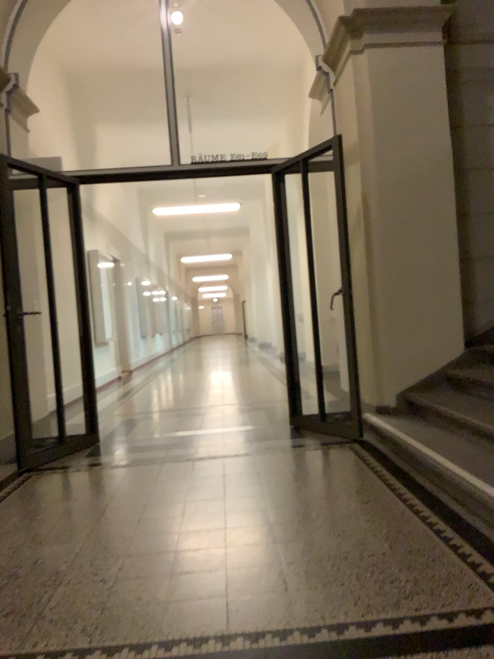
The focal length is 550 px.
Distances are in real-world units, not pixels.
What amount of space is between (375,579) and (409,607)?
19 centimetres

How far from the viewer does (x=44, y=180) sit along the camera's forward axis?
158 inches

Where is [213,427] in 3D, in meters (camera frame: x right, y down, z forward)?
(-0.28, 0.80, 4.45)

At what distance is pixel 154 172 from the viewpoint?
456cm

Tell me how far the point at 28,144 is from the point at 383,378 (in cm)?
362

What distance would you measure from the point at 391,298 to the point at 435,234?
560 mm

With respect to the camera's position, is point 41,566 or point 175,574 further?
point 41,566

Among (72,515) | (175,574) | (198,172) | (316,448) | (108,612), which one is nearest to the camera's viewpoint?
(108,612)

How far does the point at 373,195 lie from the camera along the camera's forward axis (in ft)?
13.1

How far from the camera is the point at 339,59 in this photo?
13.8 feet

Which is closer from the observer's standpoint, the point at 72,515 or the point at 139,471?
the point at 72,515

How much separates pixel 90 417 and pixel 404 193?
2.83 metres

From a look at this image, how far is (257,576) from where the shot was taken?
1923mm

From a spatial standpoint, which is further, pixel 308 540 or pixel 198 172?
pixel 198 172

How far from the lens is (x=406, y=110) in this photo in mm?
3988

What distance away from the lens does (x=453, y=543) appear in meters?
2.08

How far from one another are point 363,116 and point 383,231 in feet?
2.85

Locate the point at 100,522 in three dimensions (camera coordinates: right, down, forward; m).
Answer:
(-0.69, 0.91, 2.57)

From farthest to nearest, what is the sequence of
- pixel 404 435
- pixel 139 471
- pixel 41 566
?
pixel 139 471
pixel 404 435
pixel 41 566

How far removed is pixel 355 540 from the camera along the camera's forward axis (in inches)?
85.0

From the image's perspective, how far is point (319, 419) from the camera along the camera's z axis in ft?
14.0

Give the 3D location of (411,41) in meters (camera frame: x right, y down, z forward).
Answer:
(1.19, -2.07, 3.99)

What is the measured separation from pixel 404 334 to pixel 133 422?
2.42 metres
